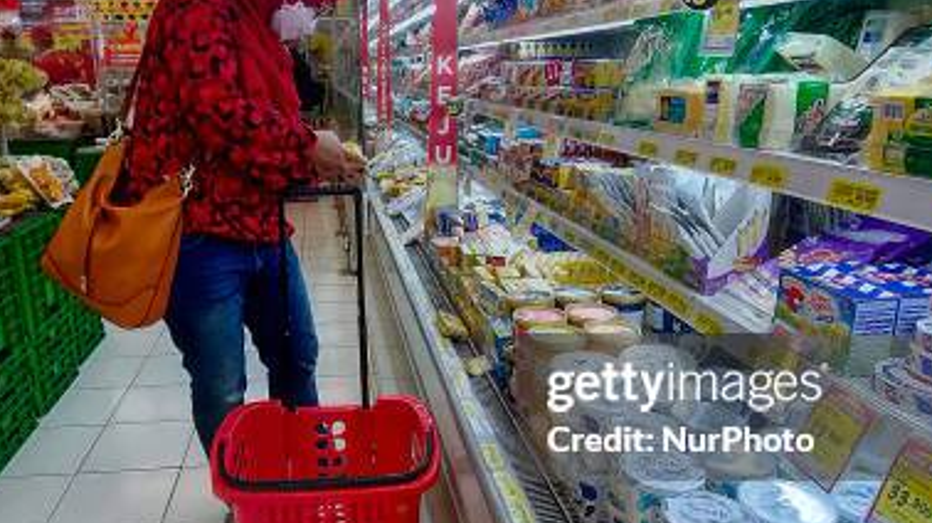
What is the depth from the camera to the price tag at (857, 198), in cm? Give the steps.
Edges: (826, 190), (881, 202)
Physical size parallel to the image plane ≈ 6.6 cm
Size in pixels = √((881 - 826)² + (202 - 190)²) = 56 px
Focal length ≈ 720 px
Distance from the camera = focal length · physical size / size in pixels = 720 · 6.6 / 56 = 84.9 cm
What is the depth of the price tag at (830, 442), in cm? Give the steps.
Edges: (858, 392), (807, 477)
Physical size parallel to the image plane ≈ 12.5 cm
Size in pixels = √((858 - 807)² + (477 - 392)²) = 99 px
Distance from the camera = focal length · physical size / size in pixels = 720 · 12.5 / 99 = 90.9 cm
